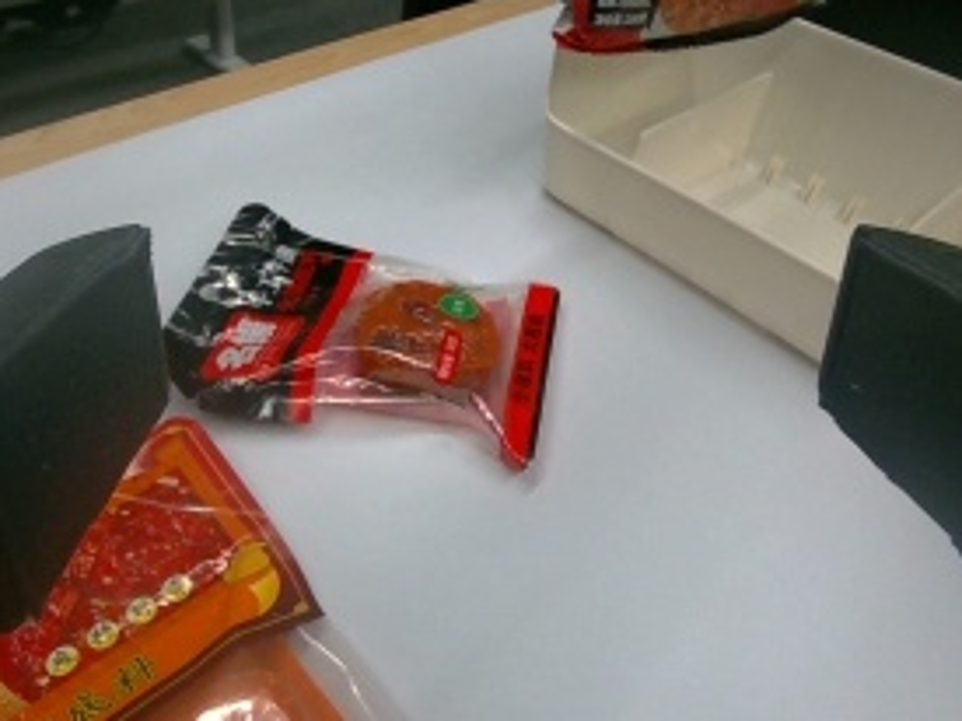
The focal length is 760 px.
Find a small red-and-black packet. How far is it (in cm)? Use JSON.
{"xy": [383, 334], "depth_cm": 30.4}
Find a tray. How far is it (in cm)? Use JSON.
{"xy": [683, 211], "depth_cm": 35.1}
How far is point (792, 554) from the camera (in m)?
0.267
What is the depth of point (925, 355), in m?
0.078
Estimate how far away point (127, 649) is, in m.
0.214
